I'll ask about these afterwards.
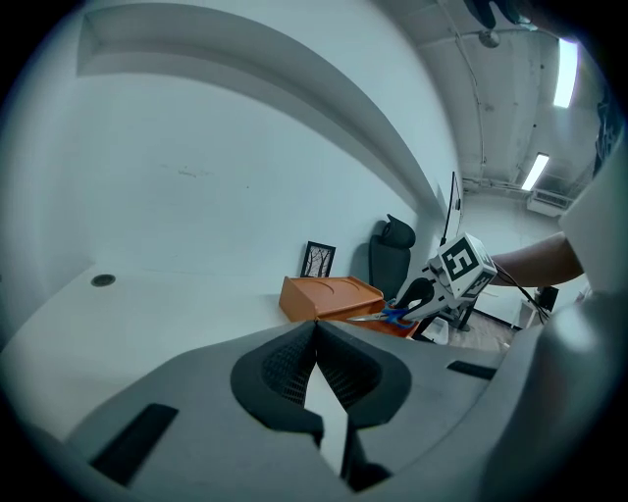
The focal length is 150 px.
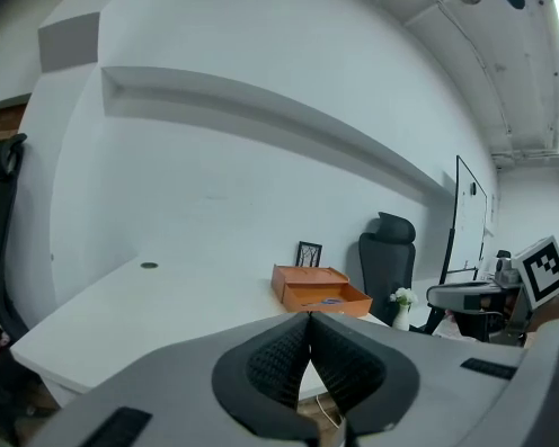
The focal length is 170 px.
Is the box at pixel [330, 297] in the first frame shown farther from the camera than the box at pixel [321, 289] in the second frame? No
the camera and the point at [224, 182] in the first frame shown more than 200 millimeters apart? Yes
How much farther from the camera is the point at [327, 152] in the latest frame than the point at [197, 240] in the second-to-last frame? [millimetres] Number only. 614
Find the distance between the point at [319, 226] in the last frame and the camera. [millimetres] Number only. 1079
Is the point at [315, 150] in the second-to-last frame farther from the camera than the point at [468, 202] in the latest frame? No
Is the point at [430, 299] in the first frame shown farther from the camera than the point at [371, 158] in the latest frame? No
